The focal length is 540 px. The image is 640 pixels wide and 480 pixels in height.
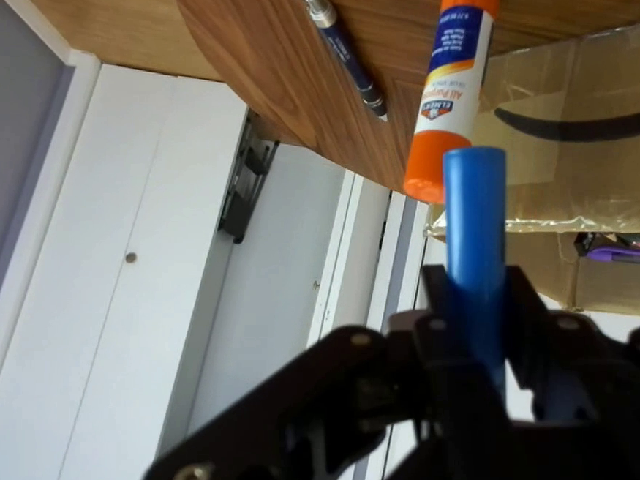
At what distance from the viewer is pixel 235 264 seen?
2.933 m

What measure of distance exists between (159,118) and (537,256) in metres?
2.648

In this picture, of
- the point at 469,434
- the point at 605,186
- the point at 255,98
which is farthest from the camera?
the point at 255,98

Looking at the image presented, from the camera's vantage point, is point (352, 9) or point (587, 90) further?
point (352, 9)

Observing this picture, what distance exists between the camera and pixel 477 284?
0.147 m

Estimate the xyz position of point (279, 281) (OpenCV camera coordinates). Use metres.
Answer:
(-0.212, 0.220, 2.889)

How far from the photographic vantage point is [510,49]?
0.945 feet

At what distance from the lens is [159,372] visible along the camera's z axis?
2521mm

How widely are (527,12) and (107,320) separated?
263.1cm

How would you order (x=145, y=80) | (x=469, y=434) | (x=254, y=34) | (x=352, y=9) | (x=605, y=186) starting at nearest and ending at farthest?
1. (x=469, y=434)
2. (x=605, y=186)
3. (x=352, y=9)
4. (x=254, y=34)
5. (x=145, y=80)

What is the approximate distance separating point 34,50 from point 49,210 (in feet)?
2.432

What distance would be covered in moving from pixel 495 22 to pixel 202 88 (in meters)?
2.727

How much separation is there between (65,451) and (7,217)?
112.0 cm

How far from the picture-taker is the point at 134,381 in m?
2.531

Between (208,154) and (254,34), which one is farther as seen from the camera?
(208,154)

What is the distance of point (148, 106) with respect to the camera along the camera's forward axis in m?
2.824

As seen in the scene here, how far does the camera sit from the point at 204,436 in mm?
92

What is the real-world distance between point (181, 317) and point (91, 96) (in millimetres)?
1249

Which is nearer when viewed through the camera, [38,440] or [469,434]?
[469,434]

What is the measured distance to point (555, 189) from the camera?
9.37 inches

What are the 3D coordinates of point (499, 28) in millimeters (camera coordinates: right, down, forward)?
(95, -112, 275)

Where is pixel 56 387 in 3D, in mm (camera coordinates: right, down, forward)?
(-1189, 672, 2584)

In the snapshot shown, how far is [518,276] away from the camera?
15.0 centimetres
